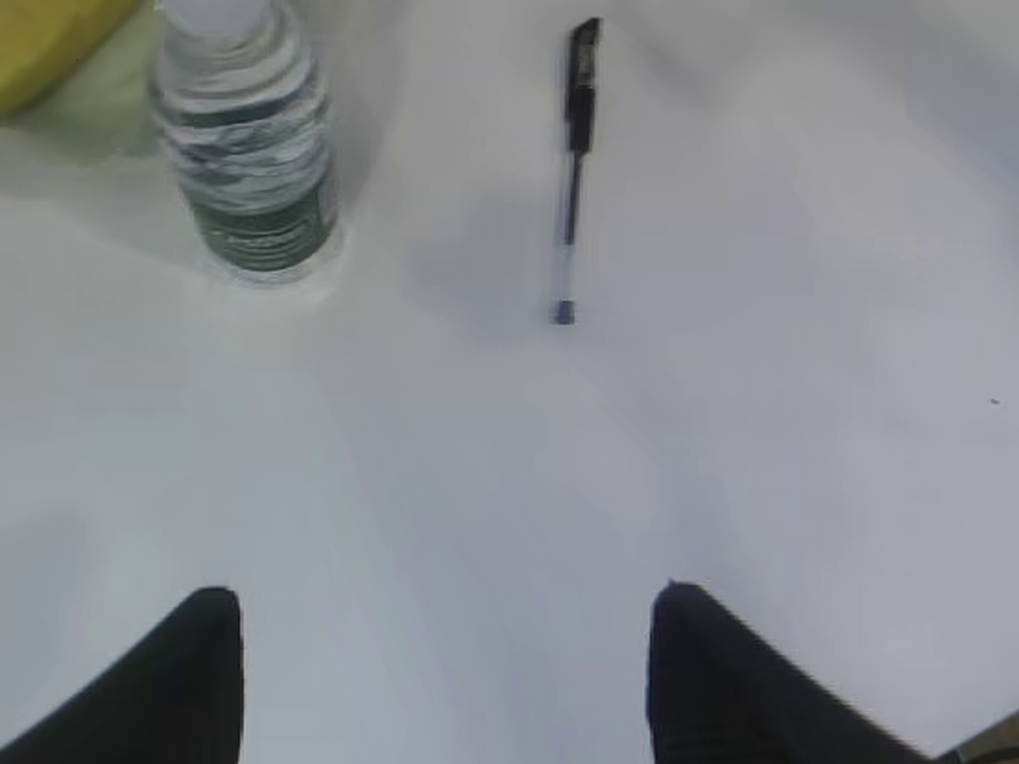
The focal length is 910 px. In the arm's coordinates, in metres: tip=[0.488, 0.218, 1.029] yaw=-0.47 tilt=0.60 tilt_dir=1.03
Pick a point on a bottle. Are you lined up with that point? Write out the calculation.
Bottle: at (255, 155)
Where the gripper would land, going straight down: (408, 633)
Gap right in the image ≈ -0.053 m
Gap up in the image ≈ 0.150 m
Image right, in the arm's axes = (cos(yaw), sin(yaw)) = (cos(-0.47), sin(-0.47)) = (0.892, -0.453)
Image up, in the arm's axes = (-sin(yaw), cos(yaw)) = (0.453, 0.892)
Move = gap right · image right + gap up · image up = -0.053 · (0.892, -0.453) + 0.150 · (0.453, 0.892) = (0.021, 0.158) m
Target = tip + move = (0.488, 0.218) + (0.021, 0.158) = (0.509, 0.376) m
Length of the move = √(0.021² + 0.158²) = 0.159 m
Lined up (within 0.02 m)? 0.159 ≥ 0.02, so no
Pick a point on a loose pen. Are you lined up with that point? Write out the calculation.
Loose pen: at (576, 167)
Where the gripper would land, going straight down: (408, 633)
Gap right in the image ≈ 0.074 m
Gap up in the image ≈ 0.207 m
Image right, in the arm's axes = (cos(yaw), sin(yaw)) = (cos(-0.47), sin(-0.47)) = (0.892, -0.453)
Image up, in the arm's axes = (-sin(yaw), cos(yaw)) = (0.453, 0.892)
Move = gap right · image right + gap up · image up = 0.074 · (0.892, -0.453) + 0.207 · (0.453, 0.892) = (0.160, 0.151) m
Target = tip + move = (0.488, 0.218) + (0.160, 0.151) = (0.648, 0.369) m
Length of the move = √(0.160² + 0.151²) = 0.220 m
Lined up (within 0.02 m)? 0.220 ≥ 0.02, so no
